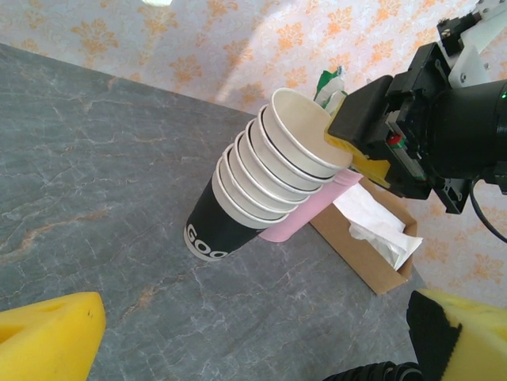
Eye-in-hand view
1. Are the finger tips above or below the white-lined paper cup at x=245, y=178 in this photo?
below
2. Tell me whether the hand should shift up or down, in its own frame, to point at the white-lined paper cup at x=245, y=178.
down
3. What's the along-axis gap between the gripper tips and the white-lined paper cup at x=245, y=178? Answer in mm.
170
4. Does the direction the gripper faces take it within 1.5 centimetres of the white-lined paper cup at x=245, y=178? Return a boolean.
false
